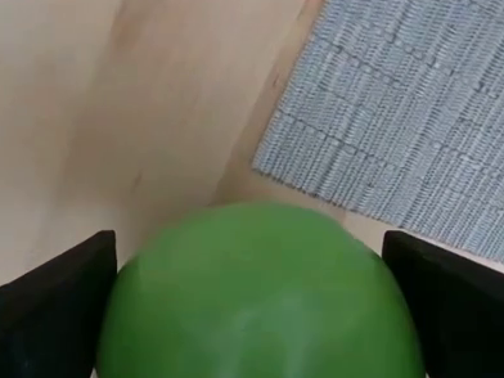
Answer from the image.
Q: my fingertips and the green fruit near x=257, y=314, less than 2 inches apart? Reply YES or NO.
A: YES
